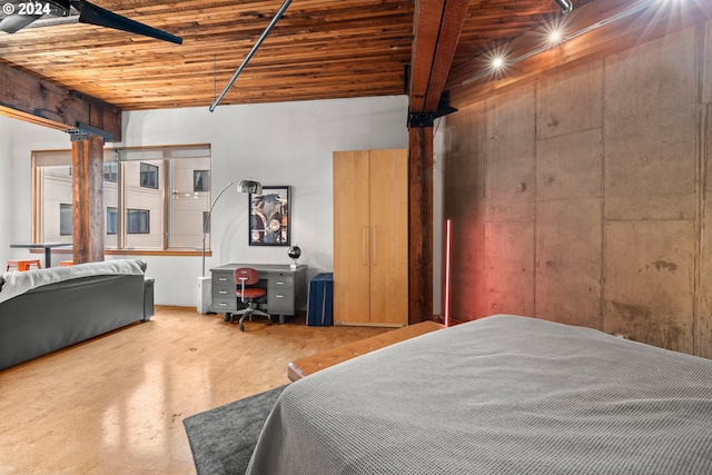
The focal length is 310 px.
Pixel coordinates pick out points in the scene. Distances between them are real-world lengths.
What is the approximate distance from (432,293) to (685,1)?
3.17m

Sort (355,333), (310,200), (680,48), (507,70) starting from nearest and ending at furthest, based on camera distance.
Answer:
(680,48) → (507,70) → (355,333) → (310,200)

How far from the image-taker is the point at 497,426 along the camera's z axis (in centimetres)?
80

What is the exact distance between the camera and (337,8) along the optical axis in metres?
2.84

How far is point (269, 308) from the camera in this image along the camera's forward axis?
4375mm

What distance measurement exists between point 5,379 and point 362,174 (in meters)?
4.07

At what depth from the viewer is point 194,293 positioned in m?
5.14

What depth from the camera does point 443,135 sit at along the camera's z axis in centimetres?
444

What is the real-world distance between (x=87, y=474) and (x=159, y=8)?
3555 mm

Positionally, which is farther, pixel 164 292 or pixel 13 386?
pixel 164 292

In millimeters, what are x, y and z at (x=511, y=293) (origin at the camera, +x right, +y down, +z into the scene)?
(1793, 643, 3602)

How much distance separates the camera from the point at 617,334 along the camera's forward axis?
274cm

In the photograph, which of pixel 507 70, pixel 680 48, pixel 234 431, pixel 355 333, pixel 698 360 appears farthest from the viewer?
pixel 355 333

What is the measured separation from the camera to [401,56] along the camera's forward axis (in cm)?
366

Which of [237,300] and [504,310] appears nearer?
[504,310]

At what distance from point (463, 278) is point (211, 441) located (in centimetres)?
330

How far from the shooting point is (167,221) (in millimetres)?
5262

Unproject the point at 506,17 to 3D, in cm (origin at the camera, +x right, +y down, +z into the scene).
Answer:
(140, -205, 290)

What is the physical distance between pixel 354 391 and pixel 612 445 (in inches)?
25.7

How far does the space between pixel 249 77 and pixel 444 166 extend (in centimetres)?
292

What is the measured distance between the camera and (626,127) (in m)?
2.68

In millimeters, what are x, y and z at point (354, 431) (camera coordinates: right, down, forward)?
(-4, 497, 800)

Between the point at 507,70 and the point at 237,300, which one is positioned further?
the point at 237,300
